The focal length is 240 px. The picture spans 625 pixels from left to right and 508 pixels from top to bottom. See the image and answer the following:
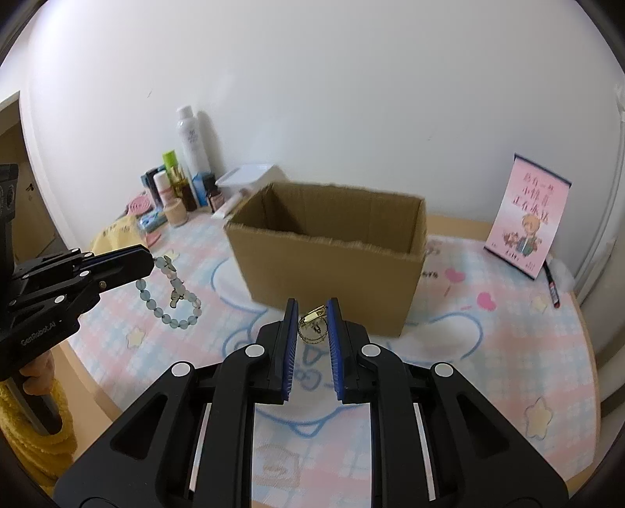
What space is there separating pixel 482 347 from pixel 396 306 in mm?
127

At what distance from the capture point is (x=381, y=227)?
25.8cm

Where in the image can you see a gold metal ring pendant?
(311,327)

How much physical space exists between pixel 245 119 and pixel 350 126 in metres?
0.21

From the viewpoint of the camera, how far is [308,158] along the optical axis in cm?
43.5

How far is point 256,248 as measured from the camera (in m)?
0.21

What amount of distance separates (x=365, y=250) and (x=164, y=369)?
0.25m

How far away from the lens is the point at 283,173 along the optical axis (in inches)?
18.59

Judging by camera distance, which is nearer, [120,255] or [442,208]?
[120,255]

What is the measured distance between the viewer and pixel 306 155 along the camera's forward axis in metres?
0.43

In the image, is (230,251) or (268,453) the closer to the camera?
(268,453)

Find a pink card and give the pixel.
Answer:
[527,219]

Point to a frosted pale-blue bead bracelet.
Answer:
[172,291]

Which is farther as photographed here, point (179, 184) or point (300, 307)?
point (179, 184)

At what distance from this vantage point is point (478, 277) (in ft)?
0.90

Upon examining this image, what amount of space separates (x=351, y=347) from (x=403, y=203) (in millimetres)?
185

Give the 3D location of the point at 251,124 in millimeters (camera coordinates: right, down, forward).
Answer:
(-121, -257, 419)

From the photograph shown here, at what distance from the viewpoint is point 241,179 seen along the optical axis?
42.0cm

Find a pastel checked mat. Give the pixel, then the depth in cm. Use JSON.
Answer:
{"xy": [488, 352], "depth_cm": 19.4}

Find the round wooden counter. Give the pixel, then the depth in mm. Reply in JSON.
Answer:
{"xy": [461, 223], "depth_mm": 377}

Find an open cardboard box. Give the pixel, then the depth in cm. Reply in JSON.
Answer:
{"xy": [332, 274], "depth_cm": 19.8}

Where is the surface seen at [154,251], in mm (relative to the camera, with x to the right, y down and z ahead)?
(-310, -3, 400)

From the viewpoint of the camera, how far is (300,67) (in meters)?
0.32
